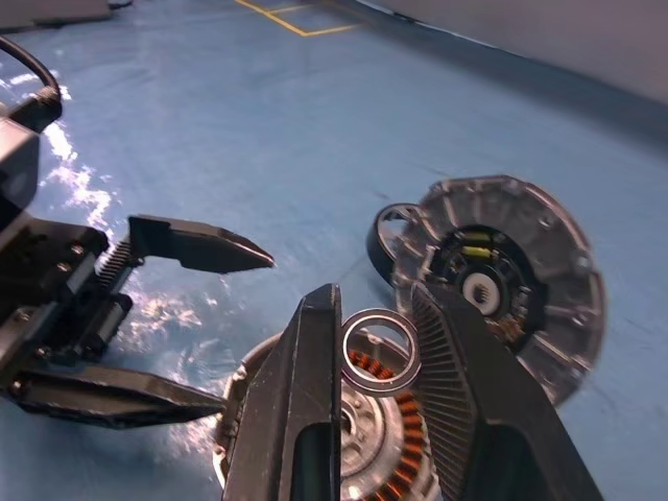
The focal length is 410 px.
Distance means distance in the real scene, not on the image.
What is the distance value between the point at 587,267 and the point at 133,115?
17.85 inches

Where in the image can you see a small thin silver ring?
[382, 351]

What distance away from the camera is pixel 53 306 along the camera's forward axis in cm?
16.1

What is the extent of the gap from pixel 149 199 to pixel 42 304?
7.44 inches

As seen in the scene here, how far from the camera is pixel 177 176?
0.357 meters

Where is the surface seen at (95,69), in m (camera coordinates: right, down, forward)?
(-0.308, -0.238, 0.534)

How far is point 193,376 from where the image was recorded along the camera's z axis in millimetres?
218

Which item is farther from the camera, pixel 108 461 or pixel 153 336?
pixel 153 336

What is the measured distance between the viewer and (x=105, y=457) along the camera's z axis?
186 mm

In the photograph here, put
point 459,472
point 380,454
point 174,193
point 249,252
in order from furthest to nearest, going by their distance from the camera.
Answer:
point 174,193, point 249,252, point 380,454, point 459,472

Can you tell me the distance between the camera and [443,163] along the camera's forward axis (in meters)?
0.391

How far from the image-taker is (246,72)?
53.9cm

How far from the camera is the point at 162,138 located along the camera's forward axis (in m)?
0.406

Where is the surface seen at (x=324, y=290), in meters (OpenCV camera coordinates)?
(-0.001, 0.009, 0.097)

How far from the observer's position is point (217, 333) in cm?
23.9

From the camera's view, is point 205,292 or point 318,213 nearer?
point 205,292

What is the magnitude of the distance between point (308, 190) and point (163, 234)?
16.8cm

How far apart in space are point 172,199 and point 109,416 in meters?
0.218
